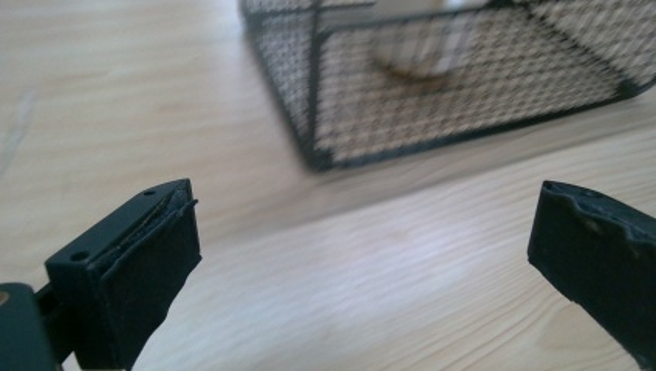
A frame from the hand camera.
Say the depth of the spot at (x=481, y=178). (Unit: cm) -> 23.7 cm.
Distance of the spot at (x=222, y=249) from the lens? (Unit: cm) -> Maybe 18.7 cm.
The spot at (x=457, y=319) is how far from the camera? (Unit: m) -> Its depth is about 0.175 m.
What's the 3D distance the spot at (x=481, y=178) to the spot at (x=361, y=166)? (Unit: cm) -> That's roughly 8.7 cm.
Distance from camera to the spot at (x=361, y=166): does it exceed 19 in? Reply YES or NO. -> NO
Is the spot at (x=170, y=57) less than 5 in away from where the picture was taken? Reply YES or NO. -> NO
